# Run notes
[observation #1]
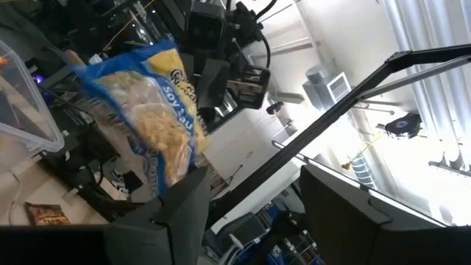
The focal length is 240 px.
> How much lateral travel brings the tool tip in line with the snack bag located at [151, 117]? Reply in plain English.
My estimate is 8 cm left.
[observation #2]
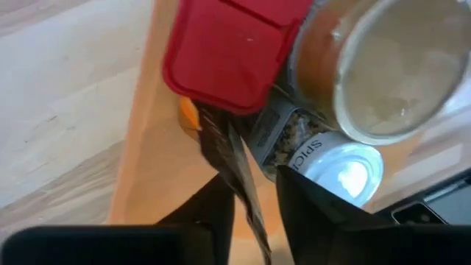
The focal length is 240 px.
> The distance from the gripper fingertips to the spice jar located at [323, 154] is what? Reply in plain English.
approx 3 cm
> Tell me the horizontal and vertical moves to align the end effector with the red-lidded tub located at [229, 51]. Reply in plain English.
1 cm left and 5 cm up should do it.
